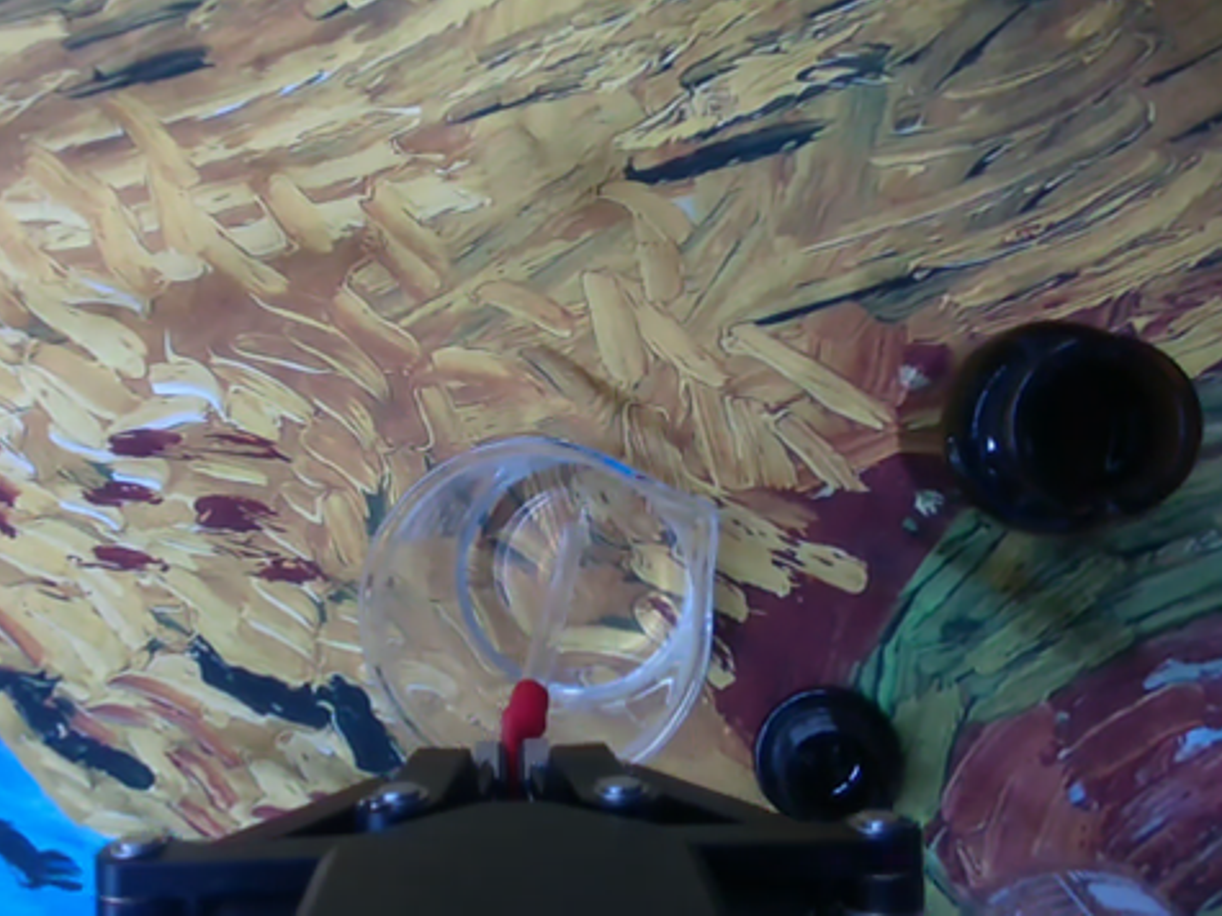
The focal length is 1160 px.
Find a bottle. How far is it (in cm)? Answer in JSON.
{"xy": [1071, 425], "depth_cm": 27.0}
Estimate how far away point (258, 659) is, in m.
0.395
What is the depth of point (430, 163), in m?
0.387
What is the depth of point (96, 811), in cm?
40.3
